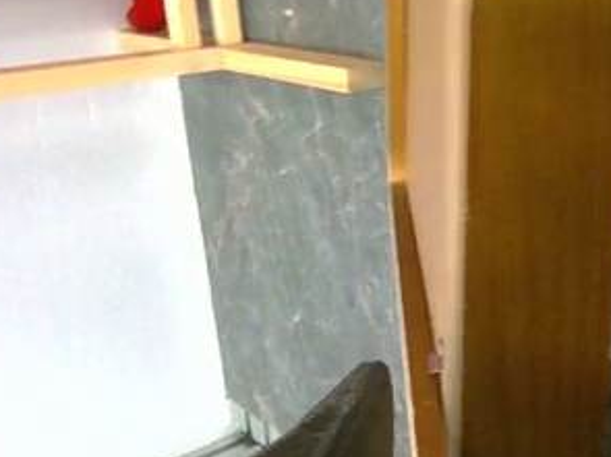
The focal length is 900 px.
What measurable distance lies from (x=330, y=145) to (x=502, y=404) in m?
0.418

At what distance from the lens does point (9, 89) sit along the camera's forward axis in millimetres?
491

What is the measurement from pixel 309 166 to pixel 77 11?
0.690 ft

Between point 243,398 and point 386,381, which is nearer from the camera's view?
point 386,381

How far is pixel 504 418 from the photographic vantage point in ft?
0.348

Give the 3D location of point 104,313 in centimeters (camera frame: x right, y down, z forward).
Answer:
(-14.2, 6.3, 70.0)

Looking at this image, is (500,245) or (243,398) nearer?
(500,245)

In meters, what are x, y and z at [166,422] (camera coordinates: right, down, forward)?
(-0.106, 0.156, 0.747)

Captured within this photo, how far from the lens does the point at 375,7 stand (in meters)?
0.453

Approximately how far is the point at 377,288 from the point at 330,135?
0.297 feet

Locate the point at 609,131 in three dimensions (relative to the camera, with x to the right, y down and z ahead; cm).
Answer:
(3.2, -1.0, 9.2)

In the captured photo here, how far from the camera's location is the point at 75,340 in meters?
0.693

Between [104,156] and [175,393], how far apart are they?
19.8 centimetres

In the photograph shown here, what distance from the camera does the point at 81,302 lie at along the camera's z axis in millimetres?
690

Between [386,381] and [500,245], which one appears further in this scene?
[386,381]

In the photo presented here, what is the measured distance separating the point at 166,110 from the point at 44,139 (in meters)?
0.084

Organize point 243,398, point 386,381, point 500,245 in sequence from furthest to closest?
point 243,398, point 386,381, point 500,245

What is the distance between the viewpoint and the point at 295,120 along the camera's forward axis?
0.544 metres

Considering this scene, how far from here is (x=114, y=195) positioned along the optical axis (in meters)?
0.685

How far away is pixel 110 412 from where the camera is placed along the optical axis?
28.32 inches

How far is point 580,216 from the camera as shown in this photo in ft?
0.313

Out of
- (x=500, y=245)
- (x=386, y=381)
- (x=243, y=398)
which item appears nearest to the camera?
(x=500, y=245)

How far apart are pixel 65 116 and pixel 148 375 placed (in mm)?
207
